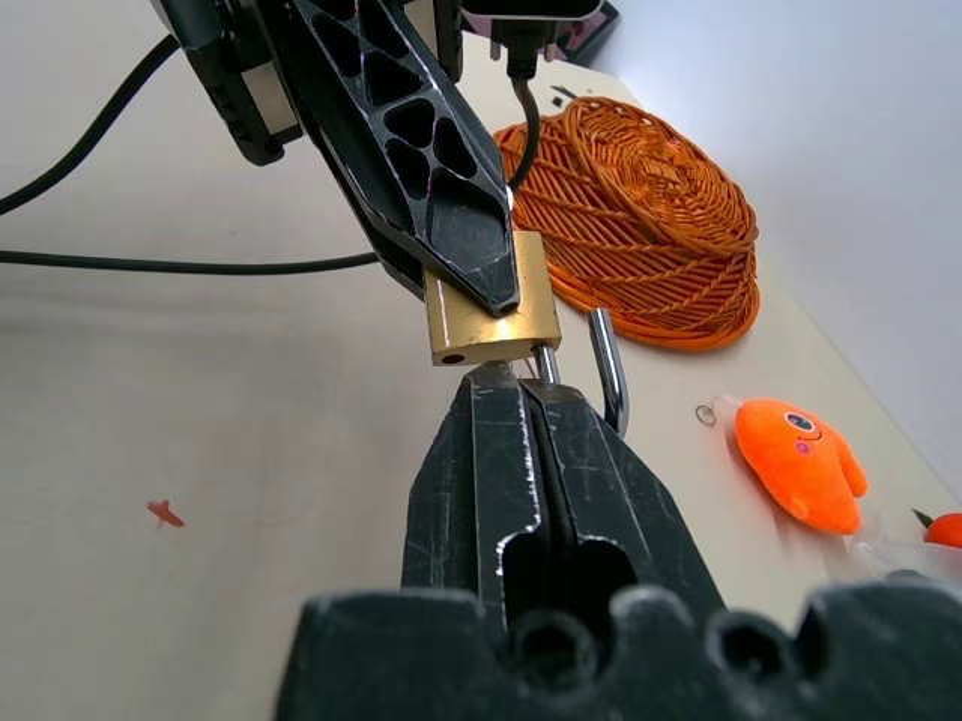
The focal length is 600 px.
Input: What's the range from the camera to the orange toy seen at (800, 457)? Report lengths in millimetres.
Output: 385 mm
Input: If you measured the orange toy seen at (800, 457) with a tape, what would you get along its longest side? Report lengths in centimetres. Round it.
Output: 10 cm
